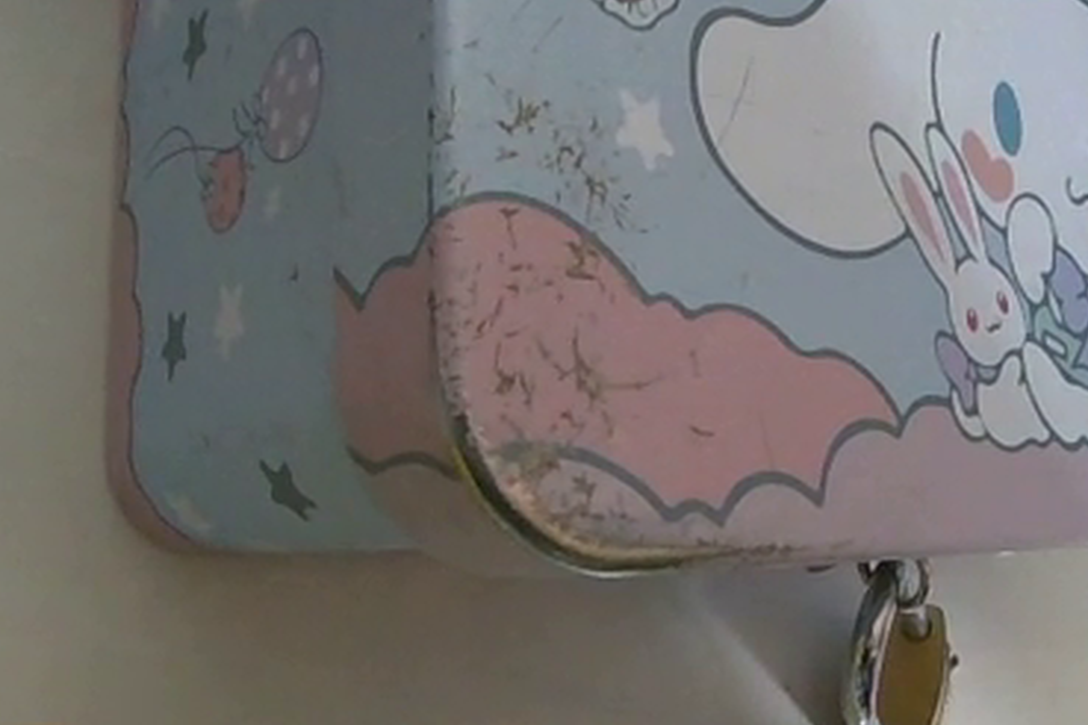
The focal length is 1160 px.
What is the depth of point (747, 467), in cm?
9.0
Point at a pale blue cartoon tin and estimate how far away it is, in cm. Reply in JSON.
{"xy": [579, 89], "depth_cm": 8.4}
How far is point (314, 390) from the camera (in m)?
0.089
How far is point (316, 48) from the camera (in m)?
0.094
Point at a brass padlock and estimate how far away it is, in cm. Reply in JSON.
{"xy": [894, 682], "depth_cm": 18.8}
